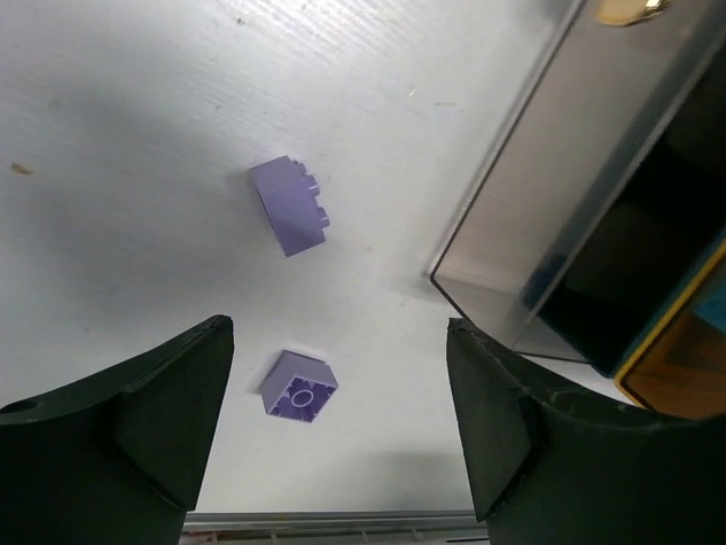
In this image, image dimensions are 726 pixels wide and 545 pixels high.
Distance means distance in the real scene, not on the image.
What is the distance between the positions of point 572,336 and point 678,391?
0.06 meters

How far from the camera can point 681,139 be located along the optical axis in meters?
0.26

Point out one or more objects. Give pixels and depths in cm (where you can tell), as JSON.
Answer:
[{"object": "clear drawer", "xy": [570, 203]}, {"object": "table", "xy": [132, 100], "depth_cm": 17.1}, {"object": "upside-down lego", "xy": [298, 386], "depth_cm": 25.4}]

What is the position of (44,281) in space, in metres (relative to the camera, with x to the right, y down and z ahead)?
(-0.140, 0.004, 0.192)

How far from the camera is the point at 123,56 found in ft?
0.53

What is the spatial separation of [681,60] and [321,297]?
244mm

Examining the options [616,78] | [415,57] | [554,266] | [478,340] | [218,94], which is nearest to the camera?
[478,340]

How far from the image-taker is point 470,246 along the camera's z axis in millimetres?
275

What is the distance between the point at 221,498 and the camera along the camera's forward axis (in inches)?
12.25

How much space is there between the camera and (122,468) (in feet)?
0.26

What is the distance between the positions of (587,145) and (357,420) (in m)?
0.23

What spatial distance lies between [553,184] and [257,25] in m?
0.19

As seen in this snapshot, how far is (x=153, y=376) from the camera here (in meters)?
0.09

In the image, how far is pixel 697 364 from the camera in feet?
0.73

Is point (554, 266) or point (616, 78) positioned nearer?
point (616, 78)

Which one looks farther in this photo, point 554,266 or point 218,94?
point 554,266

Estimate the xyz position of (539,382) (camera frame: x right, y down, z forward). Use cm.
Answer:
(3.5, 2.2, 9.0)

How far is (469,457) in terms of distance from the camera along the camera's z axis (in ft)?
0.40
